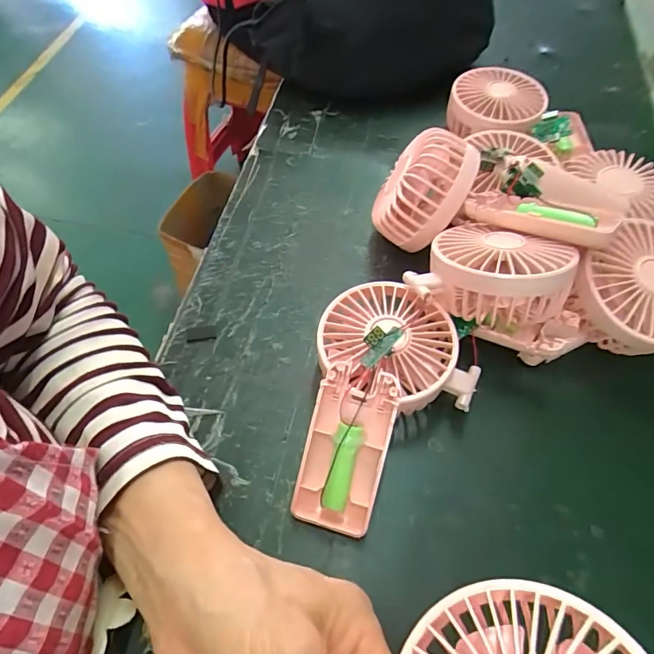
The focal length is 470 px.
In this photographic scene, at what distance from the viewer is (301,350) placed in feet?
1.121

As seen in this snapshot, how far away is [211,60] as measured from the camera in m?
0.898

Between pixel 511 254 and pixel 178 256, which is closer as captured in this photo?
pixel 511 254

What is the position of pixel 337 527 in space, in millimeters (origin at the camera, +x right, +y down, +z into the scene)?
(6, 115, 269)

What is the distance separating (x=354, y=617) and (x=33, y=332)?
0.712 ft

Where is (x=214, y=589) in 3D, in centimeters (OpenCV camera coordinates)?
(-4.3, 10.0, 17.8)

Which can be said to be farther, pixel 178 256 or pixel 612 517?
pixel 178 256

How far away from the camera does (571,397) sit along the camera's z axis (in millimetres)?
335

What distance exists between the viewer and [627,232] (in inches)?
12.10

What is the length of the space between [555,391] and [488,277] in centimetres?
12.1

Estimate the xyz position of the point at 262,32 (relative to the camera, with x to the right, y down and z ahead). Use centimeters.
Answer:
(-6.5, -29.9, 47.5)

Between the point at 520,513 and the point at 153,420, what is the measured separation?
21.8 centimetres

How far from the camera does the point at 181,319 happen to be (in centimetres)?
35.7

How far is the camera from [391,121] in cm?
48.0

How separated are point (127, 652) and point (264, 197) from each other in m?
0.347

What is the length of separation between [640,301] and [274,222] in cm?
28.0

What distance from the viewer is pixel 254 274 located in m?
0.379

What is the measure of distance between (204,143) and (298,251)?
0.853 meters

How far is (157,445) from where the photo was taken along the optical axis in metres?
0.226

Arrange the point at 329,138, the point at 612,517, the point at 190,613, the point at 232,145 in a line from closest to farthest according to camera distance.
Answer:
the point at 190,613 < the point at 612,517 < the point at 329,138 < the point at 232,145

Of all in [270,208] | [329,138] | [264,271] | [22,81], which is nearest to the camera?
[264,271]

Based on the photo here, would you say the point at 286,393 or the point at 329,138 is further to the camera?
the point at 329,138

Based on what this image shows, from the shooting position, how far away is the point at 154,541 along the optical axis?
198 mm
